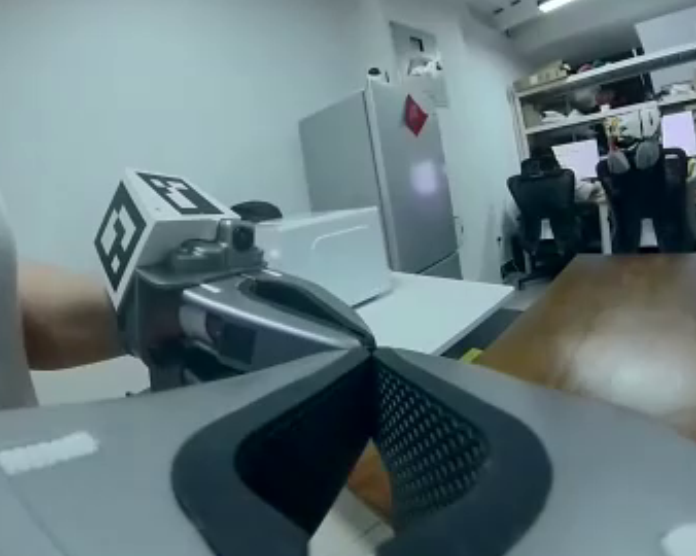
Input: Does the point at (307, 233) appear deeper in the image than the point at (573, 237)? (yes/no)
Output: No
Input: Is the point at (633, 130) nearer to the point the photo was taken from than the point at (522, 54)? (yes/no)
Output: Yes
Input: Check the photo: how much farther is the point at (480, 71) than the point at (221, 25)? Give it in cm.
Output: 112
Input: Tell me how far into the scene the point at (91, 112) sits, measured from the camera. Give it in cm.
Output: 103
